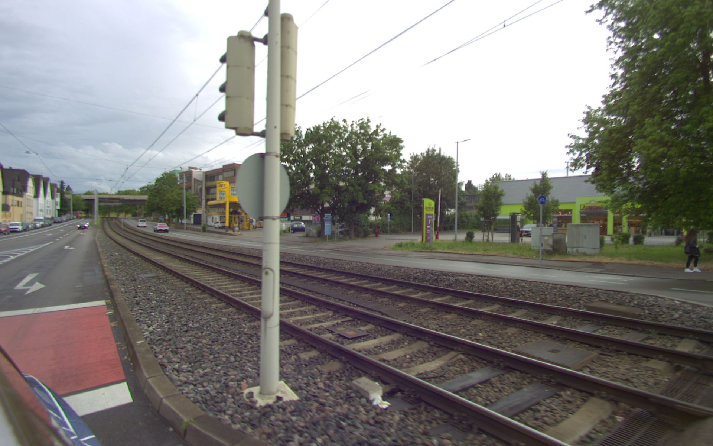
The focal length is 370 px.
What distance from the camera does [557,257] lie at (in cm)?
1802

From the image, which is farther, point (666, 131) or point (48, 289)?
point (666, 131)

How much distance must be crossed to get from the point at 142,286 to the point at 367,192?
2860 cm

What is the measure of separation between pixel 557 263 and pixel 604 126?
6.04 metres

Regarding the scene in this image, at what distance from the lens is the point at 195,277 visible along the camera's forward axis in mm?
12355

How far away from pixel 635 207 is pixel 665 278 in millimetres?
6694

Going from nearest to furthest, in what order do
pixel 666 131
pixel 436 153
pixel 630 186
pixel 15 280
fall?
pixel 15 280 → pixel 666 131 → pixel 630 186 → pixel 436 153

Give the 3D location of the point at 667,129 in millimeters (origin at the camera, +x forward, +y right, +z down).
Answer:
(13546, 11583, -3278)

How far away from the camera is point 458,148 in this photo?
30962 mm

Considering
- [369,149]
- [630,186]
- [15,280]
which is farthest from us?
[369,149]

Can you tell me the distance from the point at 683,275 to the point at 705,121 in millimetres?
5242

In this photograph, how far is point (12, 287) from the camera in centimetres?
926

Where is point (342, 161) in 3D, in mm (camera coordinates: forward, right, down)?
(34042, -810, -5369)

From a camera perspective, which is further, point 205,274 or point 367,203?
point 367,203

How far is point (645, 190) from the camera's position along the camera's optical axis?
667 inches

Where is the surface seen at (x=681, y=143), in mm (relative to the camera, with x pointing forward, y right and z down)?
(13543, 12081, -2771)

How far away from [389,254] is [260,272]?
38.5 ft

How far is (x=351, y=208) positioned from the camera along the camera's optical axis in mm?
34913

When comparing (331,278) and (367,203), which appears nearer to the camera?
(331,278)

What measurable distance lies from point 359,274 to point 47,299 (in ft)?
26.1

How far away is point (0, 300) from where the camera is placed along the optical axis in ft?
25.3

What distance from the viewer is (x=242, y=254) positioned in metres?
21.0

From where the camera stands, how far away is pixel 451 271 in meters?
13.1
